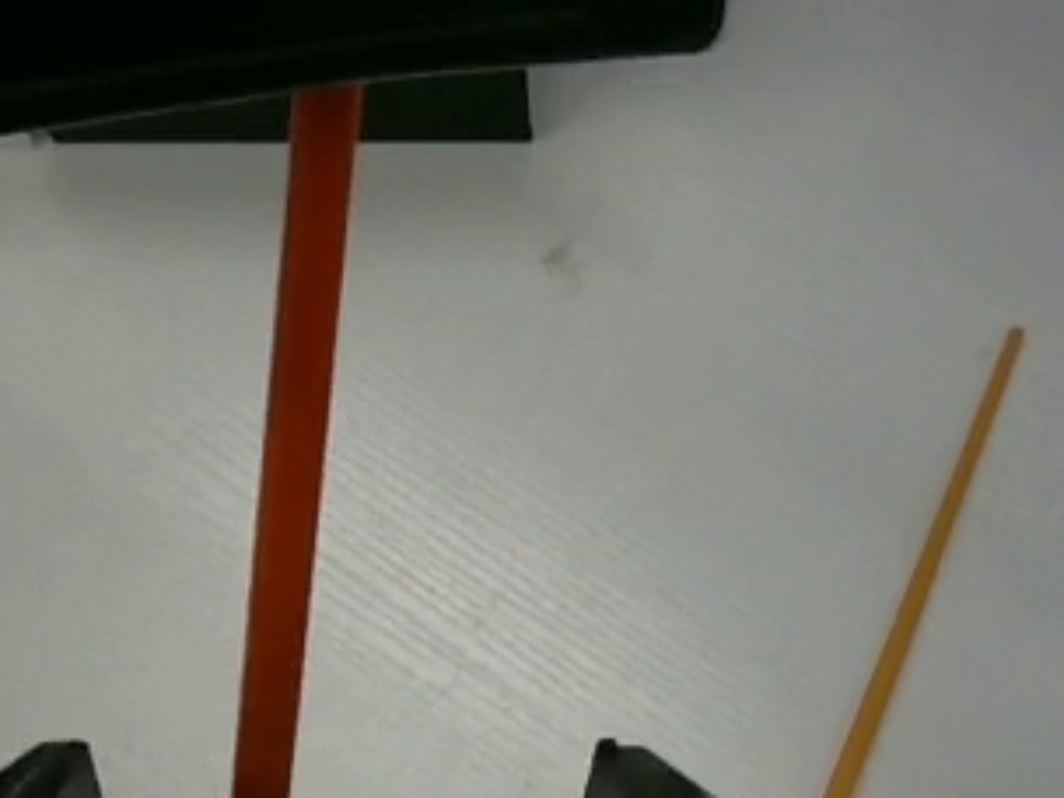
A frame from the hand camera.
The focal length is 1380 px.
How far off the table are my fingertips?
26.4 cm
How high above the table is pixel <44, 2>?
33.8 cm
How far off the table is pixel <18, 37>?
33.7 cm
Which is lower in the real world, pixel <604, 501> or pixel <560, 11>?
pixel <604, 501>
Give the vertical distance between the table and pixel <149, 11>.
33.5 cm
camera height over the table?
40.7 cm
